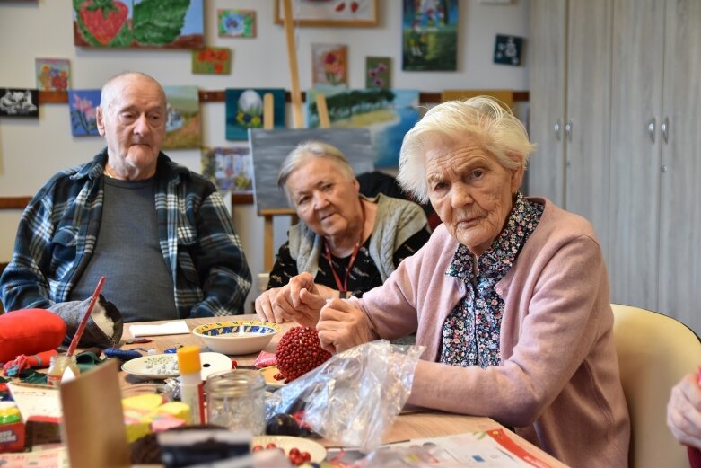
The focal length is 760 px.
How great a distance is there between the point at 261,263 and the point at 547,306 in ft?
11.2

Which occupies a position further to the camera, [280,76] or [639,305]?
[280,76]

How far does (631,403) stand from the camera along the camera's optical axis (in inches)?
58.1

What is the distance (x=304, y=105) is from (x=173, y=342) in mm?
2927

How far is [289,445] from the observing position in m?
1.06

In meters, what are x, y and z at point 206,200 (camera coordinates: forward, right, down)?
(2.74, -0.52, -0.12)

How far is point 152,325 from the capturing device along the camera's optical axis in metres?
2.07

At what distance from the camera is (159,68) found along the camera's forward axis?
4.39 m

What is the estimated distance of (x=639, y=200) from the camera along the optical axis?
149 inches

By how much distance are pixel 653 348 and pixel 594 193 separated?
2865 millimetres

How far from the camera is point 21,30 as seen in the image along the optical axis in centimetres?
420

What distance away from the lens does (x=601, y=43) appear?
4043 mm

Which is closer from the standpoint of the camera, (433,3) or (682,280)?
(682,280)

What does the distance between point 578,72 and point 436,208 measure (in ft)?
9.82

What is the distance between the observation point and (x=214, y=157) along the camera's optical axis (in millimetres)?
4504

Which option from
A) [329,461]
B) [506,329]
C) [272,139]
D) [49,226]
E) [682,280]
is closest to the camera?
[329,461]

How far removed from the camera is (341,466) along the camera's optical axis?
1012 millimetres

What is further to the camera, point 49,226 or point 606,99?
point 606,99

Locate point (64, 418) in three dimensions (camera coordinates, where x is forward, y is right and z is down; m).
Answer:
(0.76, -0.29, 0.19)

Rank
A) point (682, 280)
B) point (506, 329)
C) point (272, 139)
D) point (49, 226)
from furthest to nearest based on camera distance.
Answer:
point (272, 139) > point (682, 280) > point (49, 226) > point (506, 329)

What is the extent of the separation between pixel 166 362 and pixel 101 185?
1.33 meters

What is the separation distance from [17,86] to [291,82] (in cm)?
152

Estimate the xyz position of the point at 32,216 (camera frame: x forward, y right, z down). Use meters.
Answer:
(2.54, -1.07, -0.06)
